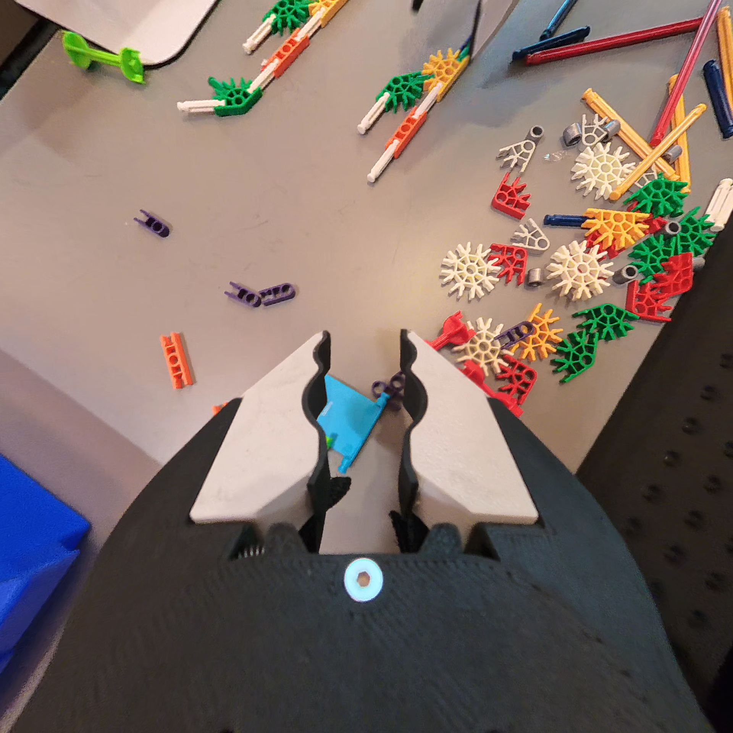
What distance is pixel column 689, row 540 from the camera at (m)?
0.165 m.
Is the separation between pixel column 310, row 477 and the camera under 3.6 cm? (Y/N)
N.
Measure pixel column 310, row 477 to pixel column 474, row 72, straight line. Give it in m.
0.299 m.
